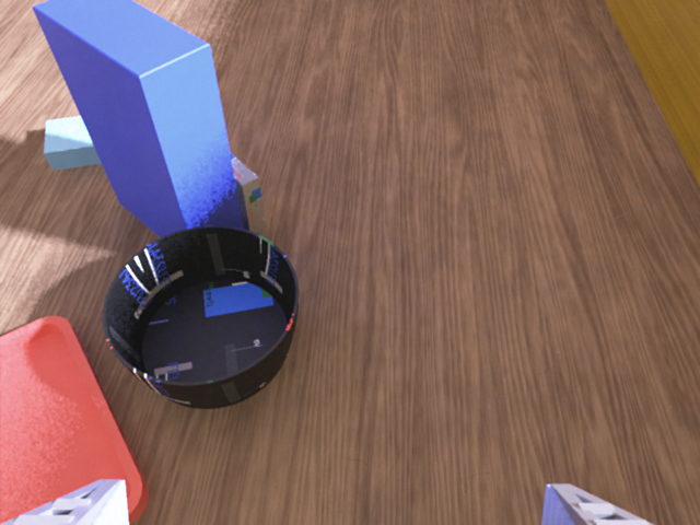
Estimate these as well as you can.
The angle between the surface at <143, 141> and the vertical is 0°.
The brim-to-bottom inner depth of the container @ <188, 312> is 2.1in.
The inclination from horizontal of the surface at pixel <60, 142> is 0°.
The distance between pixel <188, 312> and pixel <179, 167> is 4.5in.
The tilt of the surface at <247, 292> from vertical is 90°.
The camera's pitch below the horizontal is 52°.
